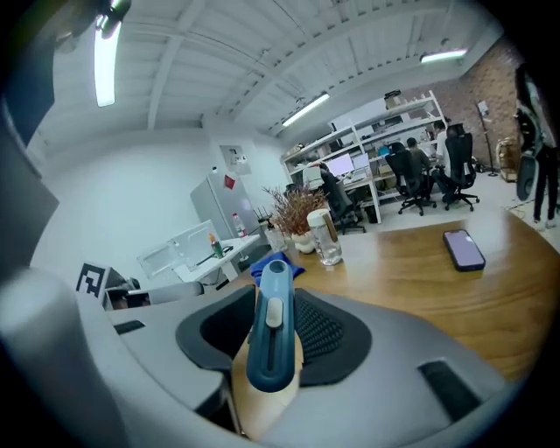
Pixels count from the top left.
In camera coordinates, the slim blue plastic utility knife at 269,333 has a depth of 8.4 cm.
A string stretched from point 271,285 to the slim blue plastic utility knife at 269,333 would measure 3.9 cm.
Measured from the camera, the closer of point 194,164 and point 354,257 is point 354,257.
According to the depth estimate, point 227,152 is 208.7 cm from the camera.
